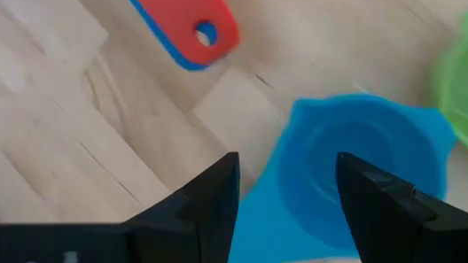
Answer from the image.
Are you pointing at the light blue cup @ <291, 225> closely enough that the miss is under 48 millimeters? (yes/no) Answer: yes
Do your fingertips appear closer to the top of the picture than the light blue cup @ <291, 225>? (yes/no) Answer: yes
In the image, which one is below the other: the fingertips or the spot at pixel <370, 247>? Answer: the spot at pixel <370, 247>
